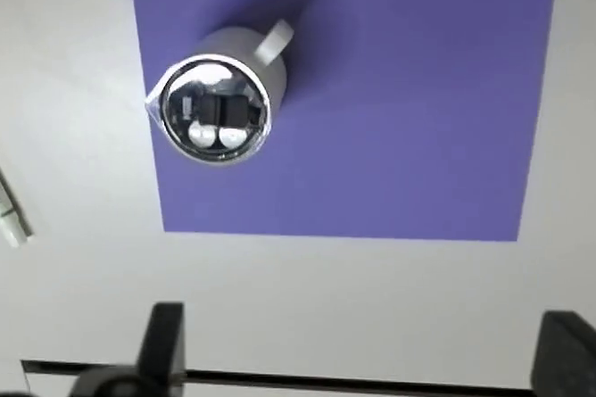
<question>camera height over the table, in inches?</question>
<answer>22.0</answer>
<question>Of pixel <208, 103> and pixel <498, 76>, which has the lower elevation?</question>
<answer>pixel <498, 76></answer>
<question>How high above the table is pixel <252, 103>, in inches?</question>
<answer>3.5</answer>
